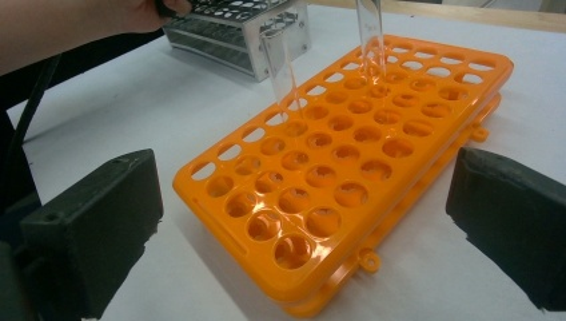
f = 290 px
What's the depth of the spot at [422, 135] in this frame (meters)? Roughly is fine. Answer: Roughly 0.18 meters.
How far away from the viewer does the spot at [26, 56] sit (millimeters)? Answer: Estimated at 296 millimeters.
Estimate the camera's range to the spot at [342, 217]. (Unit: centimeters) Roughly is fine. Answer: Approximately 15 centimeters.
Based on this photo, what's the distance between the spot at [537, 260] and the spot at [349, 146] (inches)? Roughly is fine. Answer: It comes to 5 inches.
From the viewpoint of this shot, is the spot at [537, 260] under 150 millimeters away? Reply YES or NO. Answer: YES
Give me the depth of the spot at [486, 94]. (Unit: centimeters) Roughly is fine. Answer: Roughly 20 centimeters.
